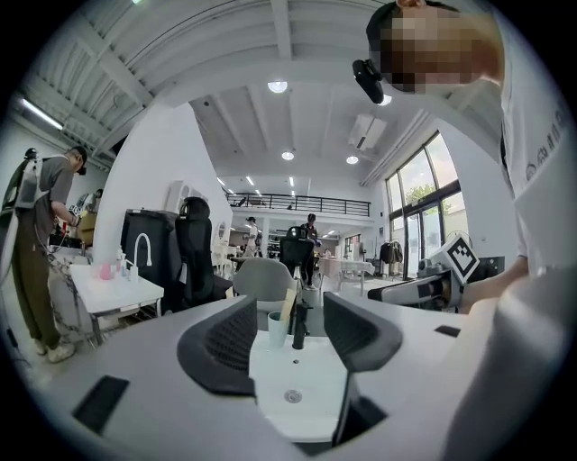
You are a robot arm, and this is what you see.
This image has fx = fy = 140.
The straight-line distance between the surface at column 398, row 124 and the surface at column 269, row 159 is 5.40 metres.
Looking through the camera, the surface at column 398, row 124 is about 3.15 metres away.
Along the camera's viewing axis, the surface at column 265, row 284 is 0.75 metres out.
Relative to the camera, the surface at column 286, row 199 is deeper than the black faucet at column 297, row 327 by 5.83 metres.
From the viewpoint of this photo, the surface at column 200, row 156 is 2.64 metres away.
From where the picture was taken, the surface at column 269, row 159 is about 6.00 metres away.
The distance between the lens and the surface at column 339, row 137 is 4.67 metres.
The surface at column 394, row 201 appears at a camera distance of 4.55 metres.
